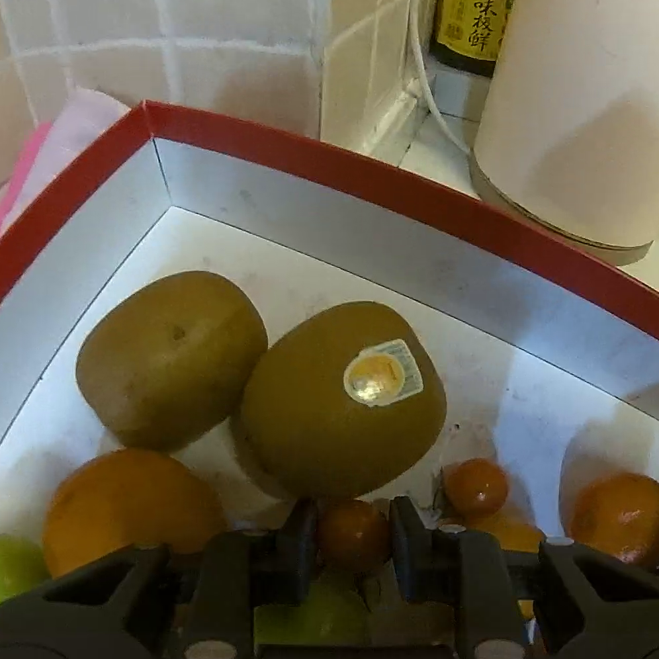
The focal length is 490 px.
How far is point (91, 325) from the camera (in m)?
0.195
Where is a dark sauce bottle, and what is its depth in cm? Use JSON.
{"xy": [478, 1], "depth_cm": 30.6}
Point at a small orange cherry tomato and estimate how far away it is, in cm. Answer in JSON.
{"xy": [354, 533], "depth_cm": 14.0}
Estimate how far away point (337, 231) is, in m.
0.199
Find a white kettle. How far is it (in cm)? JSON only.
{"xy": [636, 94], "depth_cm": 20.7}
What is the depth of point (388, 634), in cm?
15.7
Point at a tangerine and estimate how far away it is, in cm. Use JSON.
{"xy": [624, 517], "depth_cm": 15.4}
